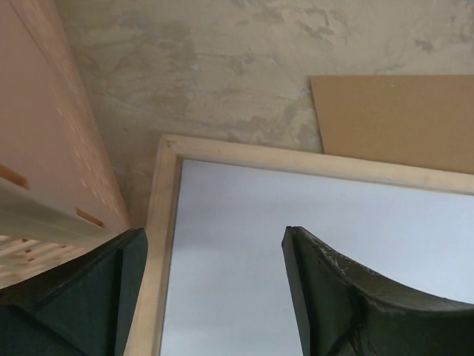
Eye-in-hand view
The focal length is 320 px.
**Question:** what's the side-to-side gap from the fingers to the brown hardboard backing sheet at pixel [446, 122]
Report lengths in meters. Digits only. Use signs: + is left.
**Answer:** -0.233

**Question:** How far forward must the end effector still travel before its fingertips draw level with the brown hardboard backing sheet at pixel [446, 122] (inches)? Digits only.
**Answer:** 7.4

